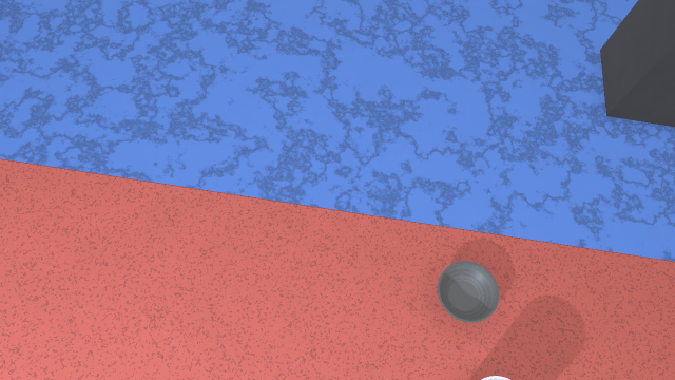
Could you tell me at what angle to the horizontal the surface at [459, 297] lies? 0 degrees
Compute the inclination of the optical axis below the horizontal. 64 degrees
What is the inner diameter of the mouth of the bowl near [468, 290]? 8 cm
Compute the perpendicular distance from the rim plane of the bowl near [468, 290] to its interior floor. 2 cm
